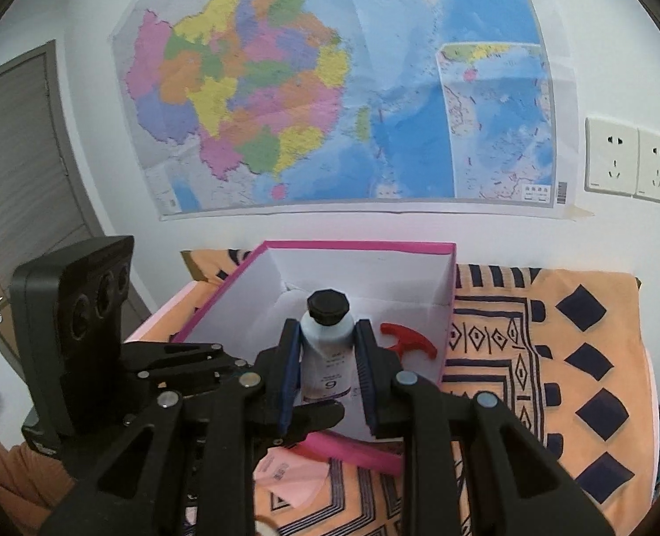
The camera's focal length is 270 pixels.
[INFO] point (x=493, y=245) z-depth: 308 millimeters
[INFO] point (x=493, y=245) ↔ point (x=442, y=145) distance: 145 millimeters
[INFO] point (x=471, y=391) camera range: 249 millimeters
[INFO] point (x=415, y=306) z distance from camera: 367 millimeters
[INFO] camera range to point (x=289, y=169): 392 millimeters
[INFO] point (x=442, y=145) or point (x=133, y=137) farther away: point (x=133, y=137)
